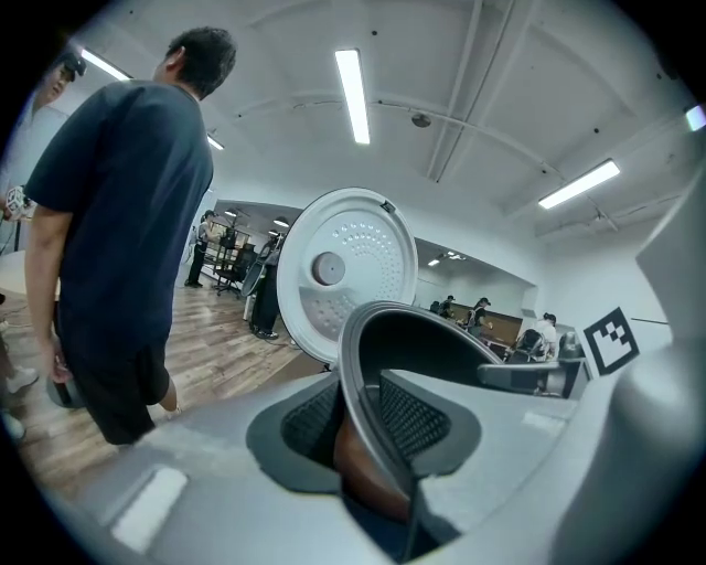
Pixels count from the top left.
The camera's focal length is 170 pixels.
(1) Estimate how far from the lens point 266,196 is. In feet, please.
Solution: 11 ft
(2) Estimate how far from the lens point 349,179 is. In feet, please.
Solution: 10 ft
(3) Estimate how far from the lens point 391,195 is. In feet, please.
Solution: 9 ft
(4) Estimate how far from the lens point 489,259 is. In feet, please.
Solution: 8 ft
(5) Estimate how far from the lens point 252,189 is. In feet, please.
Solution: 11 ft
(6) Estimate how far from the lens point 250,333 is. In feet, please.
Solution: 6 ft
(7) depth of point 457,182
In feet, please.
Solution: 8 ft
